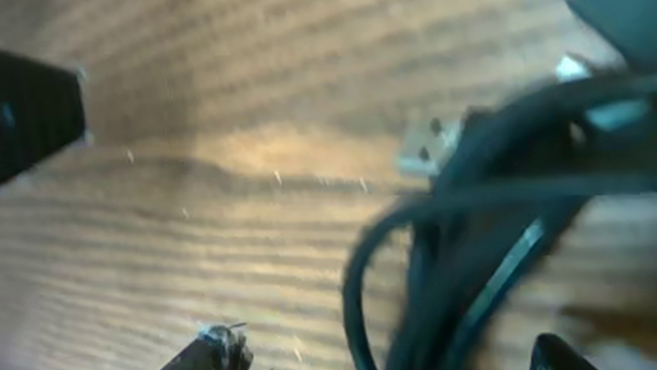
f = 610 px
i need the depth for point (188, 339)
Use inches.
6.8
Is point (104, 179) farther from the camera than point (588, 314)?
Yes.
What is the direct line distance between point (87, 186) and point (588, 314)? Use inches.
5.9
